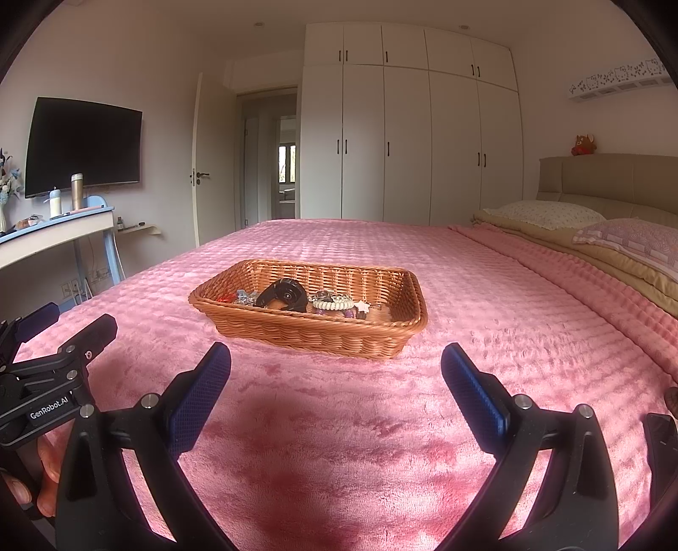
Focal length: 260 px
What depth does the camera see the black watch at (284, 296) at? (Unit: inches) 14.3 in
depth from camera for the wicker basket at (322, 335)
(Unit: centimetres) 27.6 cm
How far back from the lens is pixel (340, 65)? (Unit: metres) 1.758 m
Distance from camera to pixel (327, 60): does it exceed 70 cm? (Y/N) Y
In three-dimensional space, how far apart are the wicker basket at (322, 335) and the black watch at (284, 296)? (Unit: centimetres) 11.1 cm
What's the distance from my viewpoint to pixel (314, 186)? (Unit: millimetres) 2125 mm
